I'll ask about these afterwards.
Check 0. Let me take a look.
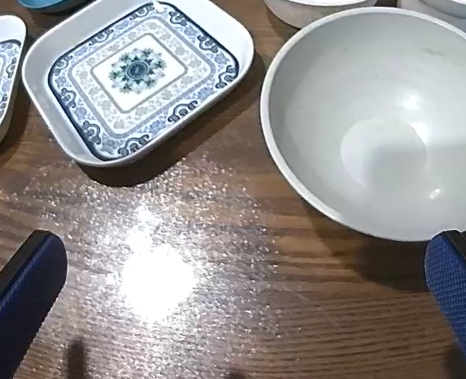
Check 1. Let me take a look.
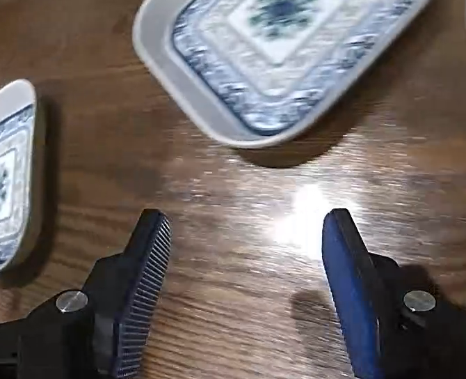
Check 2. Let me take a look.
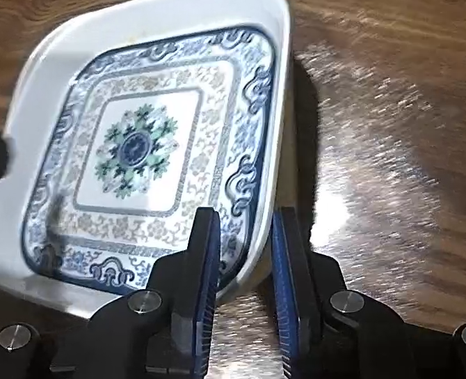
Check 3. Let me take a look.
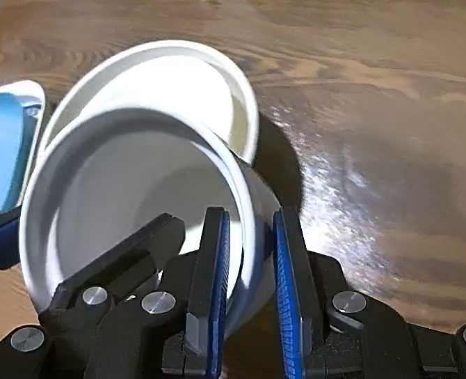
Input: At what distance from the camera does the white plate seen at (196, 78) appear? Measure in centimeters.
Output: 24.3
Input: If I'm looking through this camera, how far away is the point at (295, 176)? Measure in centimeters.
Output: 25.9
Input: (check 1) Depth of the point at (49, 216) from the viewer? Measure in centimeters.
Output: 25.9
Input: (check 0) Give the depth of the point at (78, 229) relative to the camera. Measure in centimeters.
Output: 24.8
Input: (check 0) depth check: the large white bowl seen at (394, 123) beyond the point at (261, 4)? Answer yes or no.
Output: no
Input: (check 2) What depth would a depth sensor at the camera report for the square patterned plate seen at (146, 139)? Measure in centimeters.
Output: 17.7
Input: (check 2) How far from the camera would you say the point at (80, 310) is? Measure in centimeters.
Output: 15.1
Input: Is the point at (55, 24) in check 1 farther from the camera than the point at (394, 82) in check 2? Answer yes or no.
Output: yes
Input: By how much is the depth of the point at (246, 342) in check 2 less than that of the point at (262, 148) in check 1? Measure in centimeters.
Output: 3.9
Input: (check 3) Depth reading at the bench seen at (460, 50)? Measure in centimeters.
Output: 25.4
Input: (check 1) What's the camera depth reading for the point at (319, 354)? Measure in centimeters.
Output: 16.5
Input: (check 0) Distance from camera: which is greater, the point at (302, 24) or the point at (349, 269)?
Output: point at (302, 24)
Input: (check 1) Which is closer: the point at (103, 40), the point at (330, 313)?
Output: point at (330, 313)
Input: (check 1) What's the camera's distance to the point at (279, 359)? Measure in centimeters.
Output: 17.2
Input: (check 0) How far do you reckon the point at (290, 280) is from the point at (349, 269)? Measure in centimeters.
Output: 3.2
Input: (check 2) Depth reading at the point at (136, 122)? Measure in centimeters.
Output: 18.2
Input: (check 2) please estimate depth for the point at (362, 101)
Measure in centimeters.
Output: 17.8
